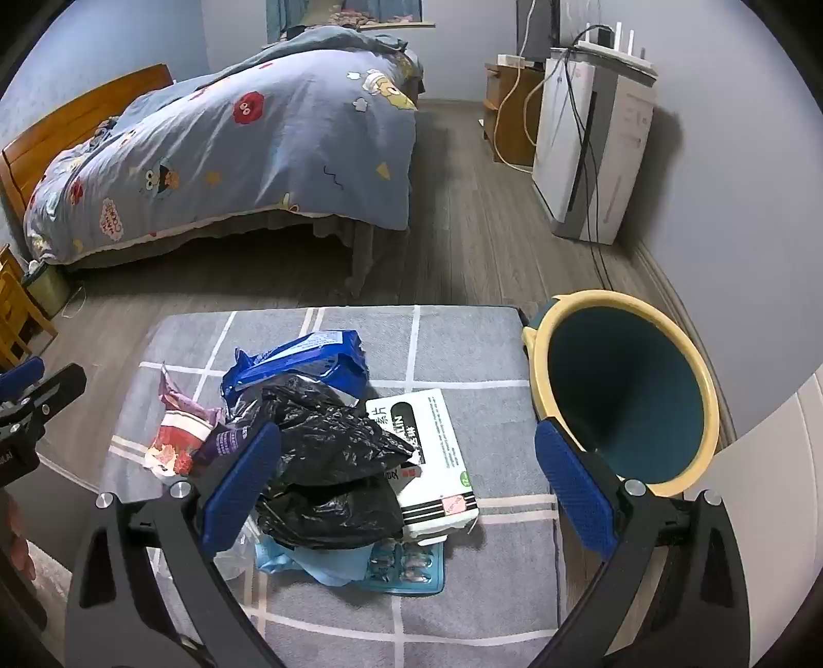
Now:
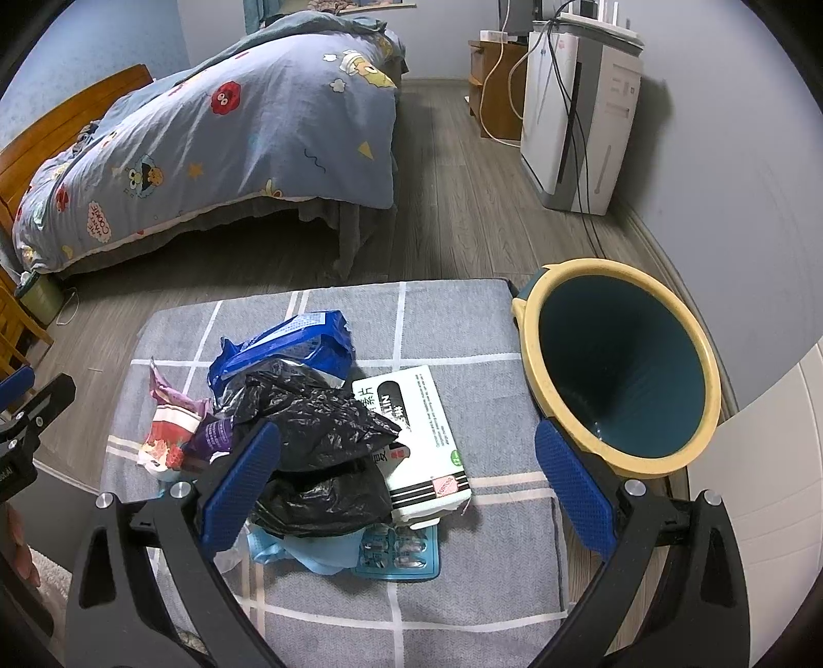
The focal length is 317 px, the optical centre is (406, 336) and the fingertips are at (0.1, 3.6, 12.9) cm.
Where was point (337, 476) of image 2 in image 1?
[350, 492]
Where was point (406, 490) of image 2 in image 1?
[416, 508]
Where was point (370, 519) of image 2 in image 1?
[382, 533]
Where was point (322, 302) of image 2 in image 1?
[337, 320]
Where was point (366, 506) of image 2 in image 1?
[379, 522]
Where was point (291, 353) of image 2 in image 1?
[307, 370]
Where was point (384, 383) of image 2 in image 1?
[397, 403]
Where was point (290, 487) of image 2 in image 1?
[304, 500]
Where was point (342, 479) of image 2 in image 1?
[355, 495]
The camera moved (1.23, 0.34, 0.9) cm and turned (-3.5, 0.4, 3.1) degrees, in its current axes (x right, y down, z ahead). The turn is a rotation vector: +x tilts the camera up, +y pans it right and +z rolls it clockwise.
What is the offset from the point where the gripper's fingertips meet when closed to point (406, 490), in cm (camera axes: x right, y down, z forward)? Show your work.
Match in image 1: (416, 508)
Lens distortion: too large to triangulate
Estimated depth ≈ 21.1 cm
Right of the camera ≈ 0.0 cm
Down from the camera ≈ 11.3 cm
From the fingertips = (right, down, depth) - fingertips = (0.0, 11.3, 21.1) - (0.1, 3.6, 12.9) = (-0.1, 7.7, 8.2) cm
Between the fingers? no
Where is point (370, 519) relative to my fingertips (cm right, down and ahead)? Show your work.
Match in image 1: (382, 533)
Lens distortion: too large to triangulate
Estimated depth ≈ 17.0 cm
Right of the camera ≈ -2.2 cm
Down from the camera ≈ 11.2 cm
From the fingertips = (right, down, depth) - fingertips = (-2.2, 11.2, 17.0) - (0.1, 3.6, 12.9) = (-2.3, 7.6, 4.1) cm
Between the fingers? no
